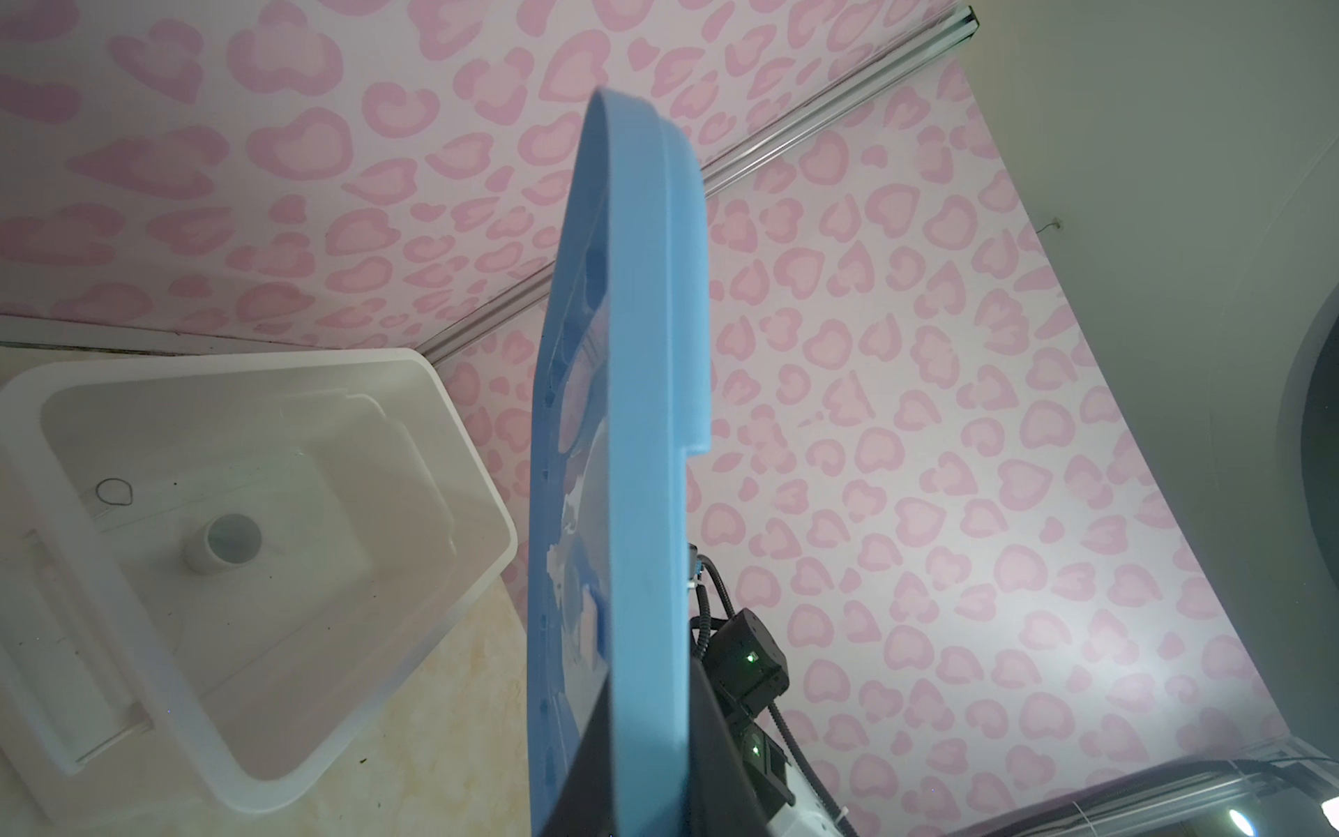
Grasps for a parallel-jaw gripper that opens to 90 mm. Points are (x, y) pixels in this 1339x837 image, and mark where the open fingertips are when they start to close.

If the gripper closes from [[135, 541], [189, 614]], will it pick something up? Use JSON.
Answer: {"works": false, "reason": "slips"}

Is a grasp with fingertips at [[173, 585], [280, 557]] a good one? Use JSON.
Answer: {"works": false, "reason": "blocked"}

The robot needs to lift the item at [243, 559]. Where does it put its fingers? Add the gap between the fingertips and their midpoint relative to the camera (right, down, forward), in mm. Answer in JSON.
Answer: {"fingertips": [[185, 518], [232, 586]], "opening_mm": 65, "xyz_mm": [-372, 106, 393]}

